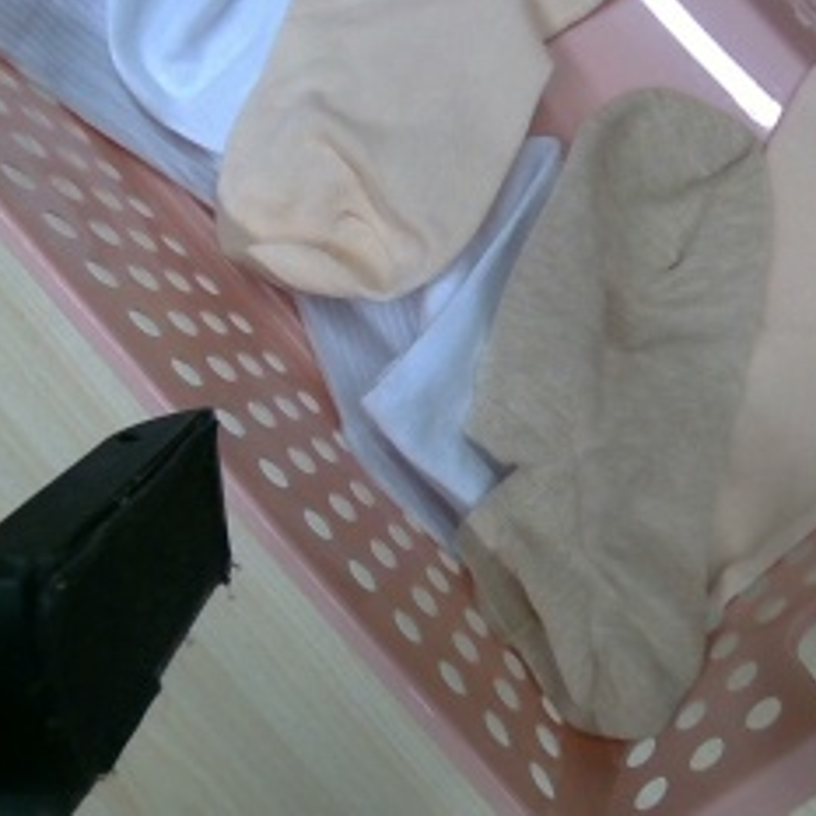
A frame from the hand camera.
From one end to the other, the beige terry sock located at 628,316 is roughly 16 cm.
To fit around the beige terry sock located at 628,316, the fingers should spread 7 cm.
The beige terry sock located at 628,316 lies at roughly 21 cm from the camera.
